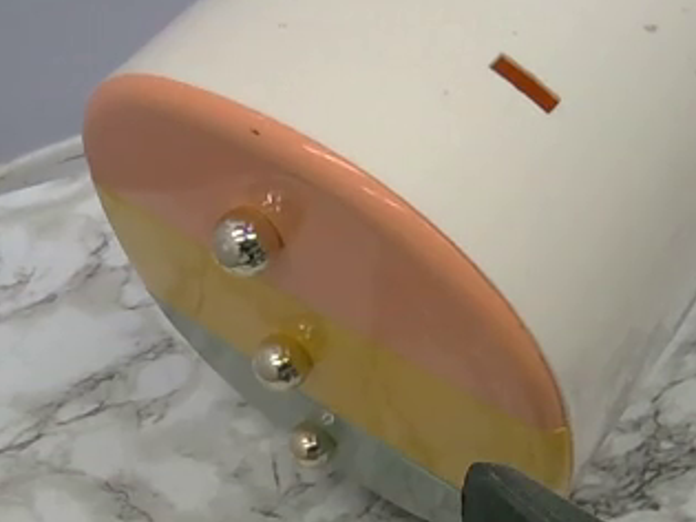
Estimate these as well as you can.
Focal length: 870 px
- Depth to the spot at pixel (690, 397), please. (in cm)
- It's 45.7 centimeters away.
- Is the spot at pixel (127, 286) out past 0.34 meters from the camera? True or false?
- true
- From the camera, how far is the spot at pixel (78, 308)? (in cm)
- Around 54.8 centimeters.
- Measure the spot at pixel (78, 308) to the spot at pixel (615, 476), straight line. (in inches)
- About 13.2 inches.
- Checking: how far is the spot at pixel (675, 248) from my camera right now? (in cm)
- Around 30.2 centimeters.
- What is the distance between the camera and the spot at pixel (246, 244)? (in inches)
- 11.0 inches or so.
